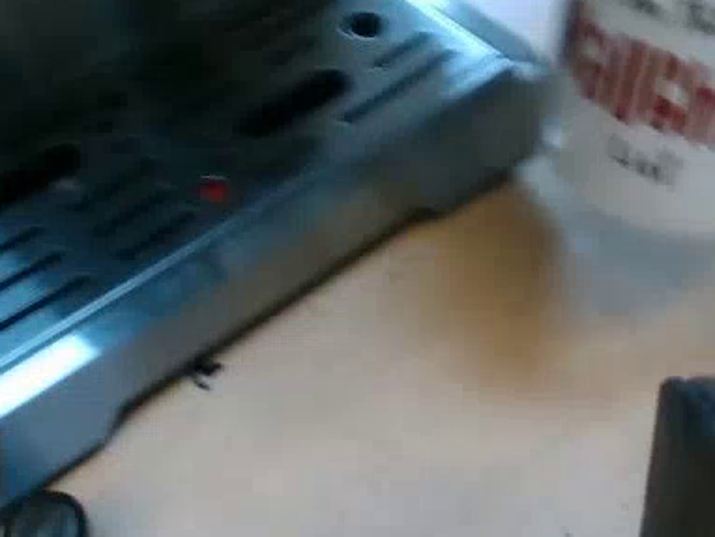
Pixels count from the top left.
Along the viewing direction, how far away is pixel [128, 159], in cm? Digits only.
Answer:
43.6
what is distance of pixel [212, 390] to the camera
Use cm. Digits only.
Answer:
43.6
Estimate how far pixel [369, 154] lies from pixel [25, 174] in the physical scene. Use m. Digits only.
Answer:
0.134
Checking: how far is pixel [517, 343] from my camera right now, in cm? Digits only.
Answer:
45.7
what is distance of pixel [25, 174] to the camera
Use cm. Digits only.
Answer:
43.2
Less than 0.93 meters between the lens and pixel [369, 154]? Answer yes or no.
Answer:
Yes.
